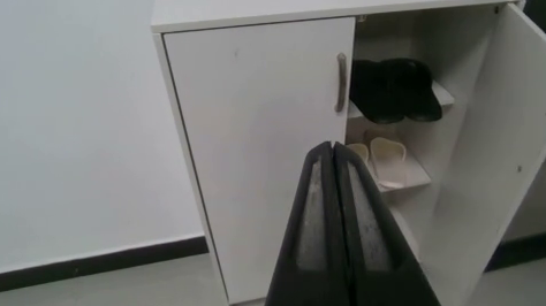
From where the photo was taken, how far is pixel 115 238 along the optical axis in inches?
37.57

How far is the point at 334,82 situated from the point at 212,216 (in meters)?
0.281

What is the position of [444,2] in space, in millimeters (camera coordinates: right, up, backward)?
(208, 182, -450)

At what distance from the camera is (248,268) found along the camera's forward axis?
709mm

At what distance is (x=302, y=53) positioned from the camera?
1.520ft

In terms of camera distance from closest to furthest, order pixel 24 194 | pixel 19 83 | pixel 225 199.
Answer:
pixel 225 199 → pixel 19 83 → pixel 24 194

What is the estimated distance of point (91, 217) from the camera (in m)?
0.902

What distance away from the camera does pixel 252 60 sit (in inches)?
17.92

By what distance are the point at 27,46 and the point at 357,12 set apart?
0.545 meters

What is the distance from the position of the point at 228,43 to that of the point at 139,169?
0.496 m

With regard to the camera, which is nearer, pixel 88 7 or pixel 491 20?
pixel 491 20

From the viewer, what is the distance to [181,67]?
1.447 ft

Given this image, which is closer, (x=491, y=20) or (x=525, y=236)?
(x=491, y=20)

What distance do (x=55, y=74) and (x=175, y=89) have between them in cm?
35.6

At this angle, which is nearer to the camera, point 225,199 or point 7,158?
point 225,199

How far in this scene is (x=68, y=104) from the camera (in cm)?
72.7

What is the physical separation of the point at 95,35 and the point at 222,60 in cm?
33.5

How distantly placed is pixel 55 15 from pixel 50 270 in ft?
2.127

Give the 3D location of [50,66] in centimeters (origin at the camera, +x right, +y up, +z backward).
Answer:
(-38.0, 14.8, -68.2)

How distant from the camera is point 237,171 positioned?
1.819 ft

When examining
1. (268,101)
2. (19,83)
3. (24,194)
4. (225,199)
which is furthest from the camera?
(24,194)

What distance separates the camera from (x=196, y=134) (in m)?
0.499

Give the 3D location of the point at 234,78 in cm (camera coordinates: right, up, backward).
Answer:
(-4.5, 8.9, -46.4)
